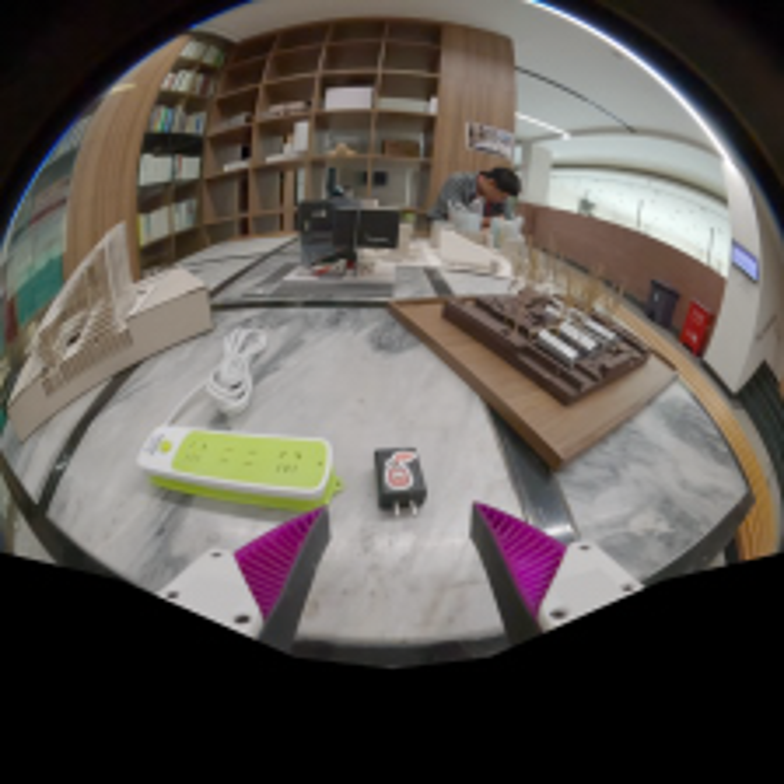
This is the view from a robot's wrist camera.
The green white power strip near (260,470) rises 31 mm from the tabletop.
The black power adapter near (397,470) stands 24 mm high.
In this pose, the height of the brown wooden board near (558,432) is 20 mm.
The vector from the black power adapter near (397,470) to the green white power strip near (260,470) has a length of 113 mm.
